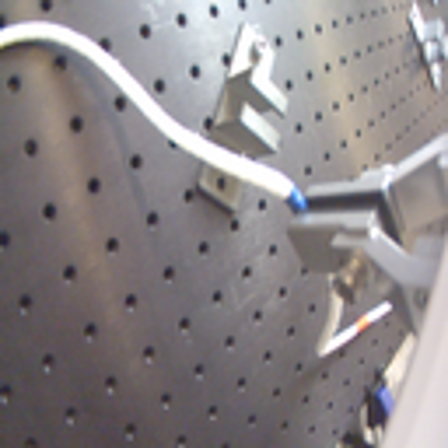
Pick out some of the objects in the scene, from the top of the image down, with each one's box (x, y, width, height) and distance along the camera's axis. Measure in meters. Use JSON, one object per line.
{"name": "metal bracket", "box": [410, 4, 38, 87], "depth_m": 0.383}
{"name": "metal bracket", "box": [200, 24, 87, 186], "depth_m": 0.195}

